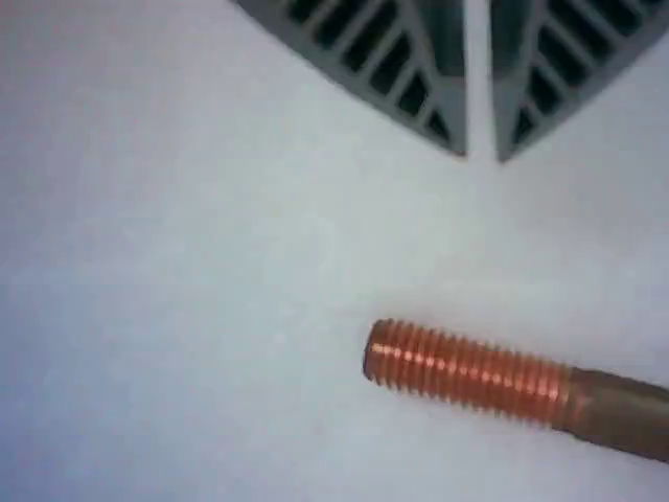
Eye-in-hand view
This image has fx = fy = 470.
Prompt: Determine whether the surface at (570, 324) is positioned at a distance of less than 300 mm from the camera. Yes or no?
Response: Yes.

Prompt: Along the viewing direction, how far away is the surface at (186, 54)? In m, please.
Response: Around 0.17 m.

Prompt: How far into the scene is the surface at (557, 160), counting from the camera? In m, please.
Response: Around 0.17 m.

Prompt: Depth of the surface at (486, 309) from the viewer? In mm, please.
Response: Around 166 mm.

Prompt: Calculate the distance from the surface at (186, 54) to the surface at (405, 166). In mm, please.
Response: Around 87 mm.

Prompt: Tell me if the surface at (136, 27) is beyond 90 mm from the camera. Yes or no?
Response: Yes.

